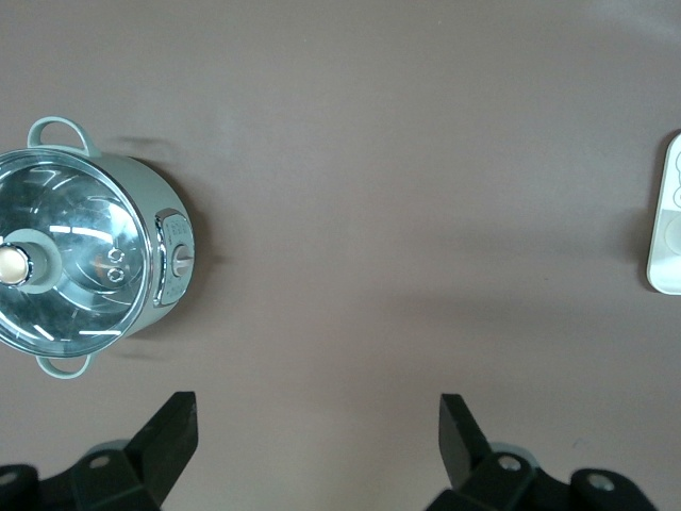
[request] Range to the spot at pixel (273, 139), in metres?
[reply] approx. 0.566 m
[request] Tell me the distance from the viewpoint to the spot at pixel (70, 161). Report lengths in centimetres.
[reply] approx. 44.2 cm
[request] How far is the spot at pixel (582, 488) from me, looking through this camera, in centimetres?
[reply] approx. 9.4 cm
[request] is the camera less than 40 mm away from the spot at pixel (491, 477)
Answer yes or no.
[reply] no
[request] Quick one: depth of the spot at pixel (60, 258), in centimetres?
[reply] approx. 44.5 cm
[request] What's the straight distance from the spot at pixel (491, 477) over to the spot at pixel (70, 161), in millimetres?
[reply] approx. 503 mm
